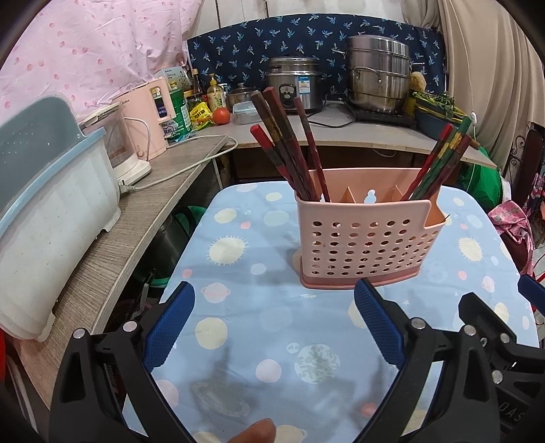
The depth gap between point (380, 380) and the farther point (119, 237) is 136 mm.
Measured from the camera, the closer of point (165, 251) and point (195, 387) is point (195, 387).
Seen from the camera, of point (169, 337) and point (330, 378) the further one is point (330, 378).
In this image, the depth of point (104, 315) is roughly 192 mm.
